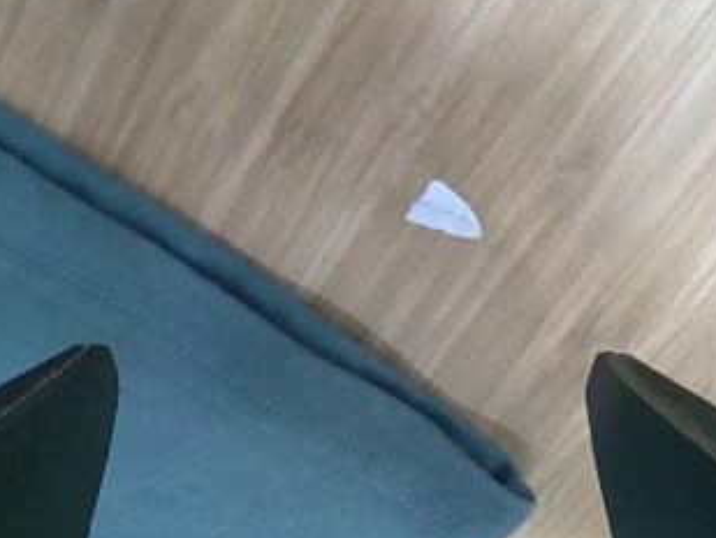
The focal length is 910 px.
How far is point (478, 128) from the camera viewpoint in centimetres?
15.8

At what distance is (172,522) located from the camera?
0.197 m

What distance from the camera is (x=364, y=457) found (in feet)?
0.613

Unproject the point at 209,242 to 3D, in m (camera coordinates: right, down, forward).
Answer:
(-0.027, -0.005, 0.168)

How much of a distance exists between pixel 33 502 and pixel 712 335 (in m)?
0.126

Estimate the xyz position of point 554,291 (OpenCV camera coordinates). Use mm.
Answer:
(37, 4, 171)

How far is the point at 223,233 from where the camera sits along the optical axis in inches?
6.59

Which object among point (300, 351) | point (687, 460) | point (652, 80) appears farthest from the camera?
point (300, 351)

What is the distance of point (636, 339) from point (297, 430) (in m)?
0.069

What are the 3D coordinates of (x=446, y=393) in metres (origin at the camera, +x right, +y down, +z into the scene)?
(0.018, 0.025, 0.182)

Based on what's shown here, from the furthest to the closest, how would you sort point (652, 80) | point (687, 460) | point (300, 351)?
point (300, 351)
point (652, 80)
point (687, 460)

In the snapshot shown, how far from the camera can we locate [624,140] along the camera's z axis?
15.8 centimetres

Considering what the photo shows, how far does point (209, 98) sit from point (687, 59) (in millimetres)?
81

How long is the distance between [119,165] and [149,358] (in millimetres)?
39

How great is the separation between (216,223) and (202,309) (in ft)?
0.057

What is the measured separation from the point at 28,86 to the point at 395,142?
0.210 feet

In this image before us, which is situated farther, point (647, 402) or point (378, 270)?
point (378, 270)

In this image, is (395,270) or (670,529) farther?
(395,270)

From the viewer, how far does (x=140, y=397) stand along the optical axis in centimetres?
18.2

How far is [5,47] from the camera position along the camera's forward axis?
15.3 cm

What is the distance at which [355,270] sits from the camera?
0.558 feet

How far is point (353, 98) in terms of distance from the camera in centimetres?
15.6

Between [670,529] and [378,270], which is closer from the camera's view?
[670,529]
